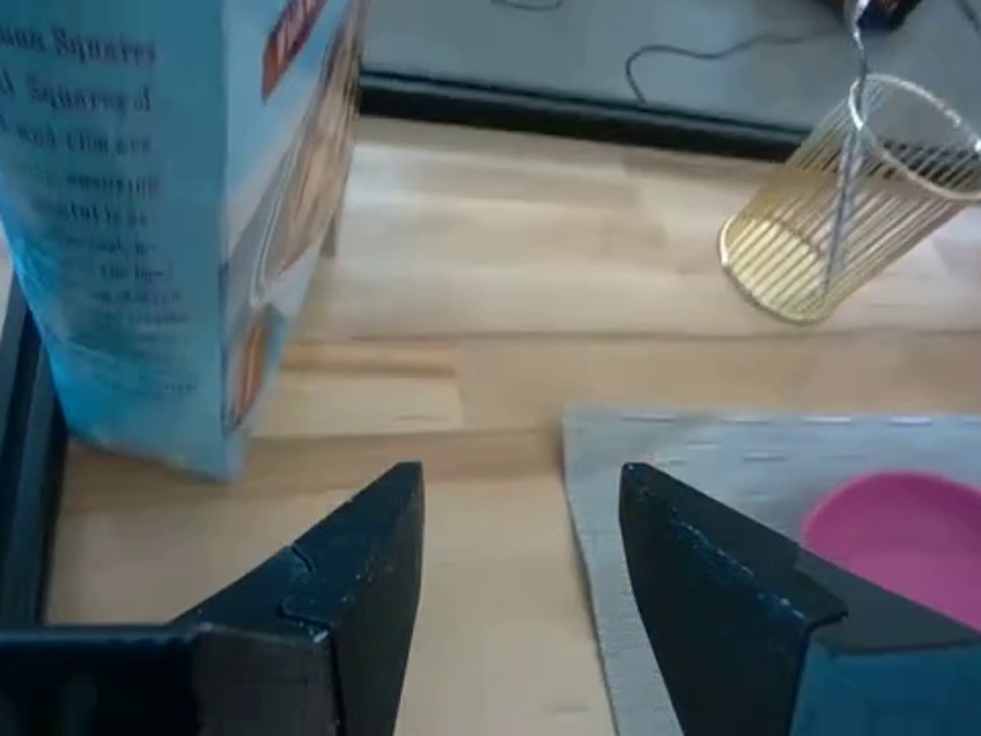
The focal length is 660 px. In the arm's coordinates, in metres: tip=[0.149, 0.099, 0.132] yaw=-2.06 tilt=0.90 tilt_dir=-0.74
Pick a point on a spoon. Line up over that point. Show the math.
Spoon: at (859, 90)
Going straight down, the gripper lands at: (365, 629)
Gap right in the picture: about 0.197 m
Gap up in the picture: about 0.230 m
Picture right, in the arm's axes = (cos(yaw), sin(yaw)) = (cos(-2.06), sin(-2.06)) = (-0.470, -0.883)
Picture up, in the arm's axes = (-sin(yaw), cos(yaw)) = (0.883, -0.470)
Move = gap right * picture right + gap up * picture up = 0.197 * (-0.470, -0.883) + 0.230 * (0.883, -0.470) = (0.111, -0.282) m
Goal = tip + move = (0.149, 0.099) + (0.111, -0.282) = (0.260, -0.183) m
Length of the move = sqrt(0.111^2 + (-0.282)^2) = 0.303 m
Lined up already (within 0.02 m)? 0.303 >= 0.02, so no
